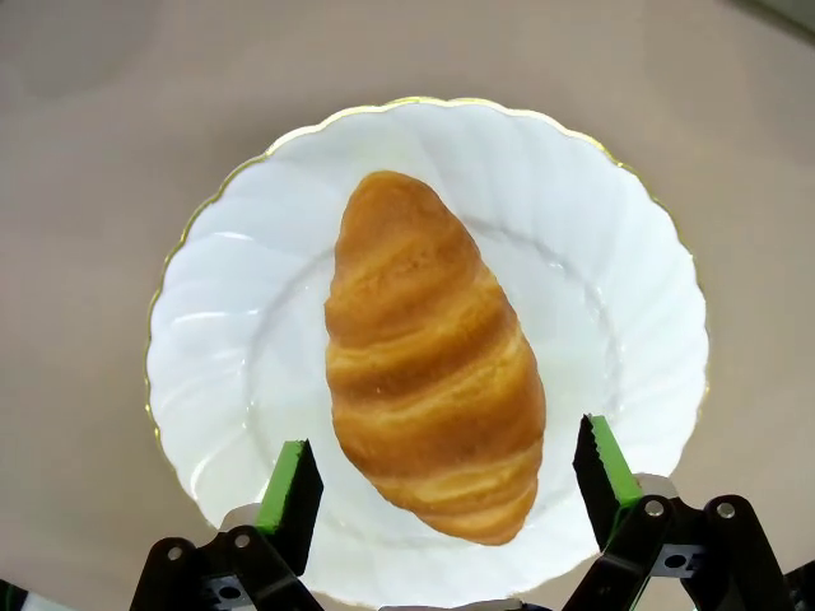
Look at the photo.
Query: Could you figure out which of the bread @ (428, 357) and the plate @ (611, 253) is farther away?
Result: the plate
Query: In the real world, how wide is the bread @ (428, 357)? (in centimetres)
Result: 6 centimetres
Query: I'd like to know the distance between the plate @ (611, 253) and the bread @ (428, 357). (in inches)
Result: 3 inches
